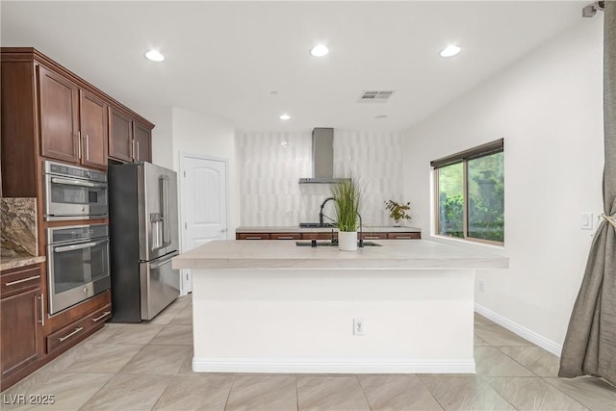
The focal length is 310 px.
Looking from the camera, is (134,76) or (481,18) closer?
(481,18)

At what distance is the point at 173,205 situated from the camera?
3791mm

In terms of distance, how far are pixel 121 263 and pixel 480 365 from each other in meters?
3.32

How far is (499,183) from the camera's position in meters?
3.14

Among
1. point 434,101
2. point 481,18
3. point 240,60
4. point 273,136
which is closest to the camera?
point 481,18

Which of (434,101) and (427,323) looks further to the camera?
(434,101)

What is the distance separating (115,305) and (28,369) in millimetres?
1016

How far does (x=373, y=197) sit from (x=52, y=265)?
172 inches

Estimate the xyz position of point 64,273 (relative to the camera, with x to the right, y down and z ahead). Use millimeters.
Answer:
(-1941, 544, 2455)

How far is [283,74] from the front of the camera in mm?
2977

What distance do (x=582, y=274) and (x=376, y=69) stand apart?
2302mm

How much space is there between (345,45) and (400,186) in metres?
3.35

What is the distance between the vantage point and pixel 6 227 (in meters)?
2.24

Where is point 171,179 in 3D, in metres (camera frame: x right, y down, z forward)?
(-1.66, -0.32, 3.75)

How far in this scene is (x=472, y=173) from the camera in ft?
11.9

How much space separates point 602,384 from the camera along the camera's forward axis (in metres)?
1.97

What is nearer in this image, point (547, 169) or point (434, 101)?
point (547, 169)

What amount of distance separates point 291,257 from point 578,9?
2502 millimetres

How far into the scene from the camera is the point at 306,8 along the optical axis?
201 centimetres

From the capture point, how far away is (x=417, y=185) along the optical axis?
4.86m

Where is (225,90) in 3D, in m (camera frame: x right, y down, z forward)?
(-0.91, -1.26, 3.40)

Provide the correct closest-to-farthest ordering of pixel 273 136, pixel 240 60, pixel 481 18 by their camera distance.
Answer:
1. pixel 481 18
2. pixel 240 60
3. pixel 273 136

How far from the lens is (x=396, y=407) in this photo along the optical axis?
1.80 meters
